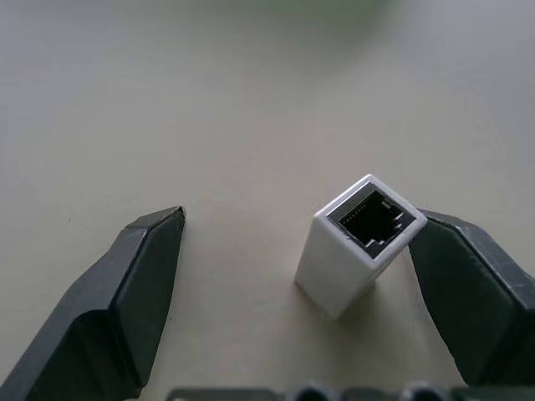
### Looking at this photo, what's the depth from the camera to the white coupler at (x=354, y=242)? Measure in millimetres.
roughly 74 millimetres

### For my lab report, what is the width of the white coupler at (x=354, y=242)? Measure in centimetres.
roughly 2.0 centimetres

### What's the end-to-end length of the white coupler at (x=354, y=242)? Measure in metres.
roughly 0.037 metres

